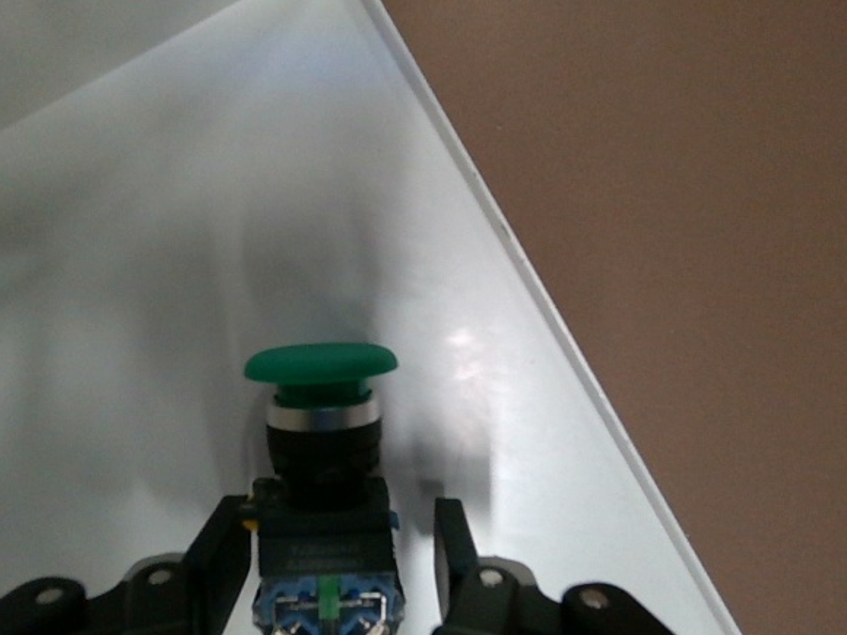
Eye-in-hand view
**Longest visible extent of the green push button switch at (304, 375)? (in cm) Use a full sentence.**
At full length, the green push button switch at (304, 375) measures close to 3.4cm.

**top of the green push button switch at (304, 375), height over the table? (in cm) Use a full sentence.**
The top of the green push button switch at (304, 375) is 3.3cm above the table.

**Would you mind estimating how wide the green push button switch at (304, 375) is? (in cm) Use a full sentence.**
The estimated width of the green push button switch at (304, 375) is 1.6cm.

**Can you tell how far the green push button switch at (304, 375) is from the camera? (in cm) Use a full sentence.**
The depth of the green push button switch at (304, 375) is 14.0cm.

